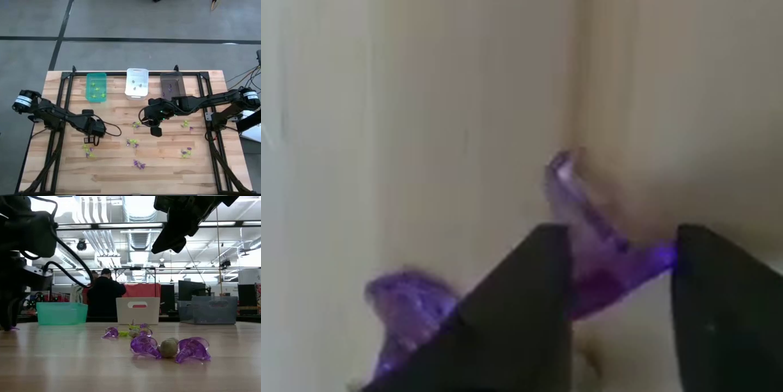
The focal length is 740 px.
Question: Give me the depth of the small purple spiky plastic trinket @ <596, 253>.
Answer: 113 mm.

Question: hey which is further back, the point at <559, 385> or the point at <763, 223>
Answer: The point at <763, 223>.

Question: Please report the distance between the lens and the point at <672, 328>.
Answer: 111 mm.

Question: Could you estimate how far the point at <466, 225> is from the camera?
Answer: 121 mm.

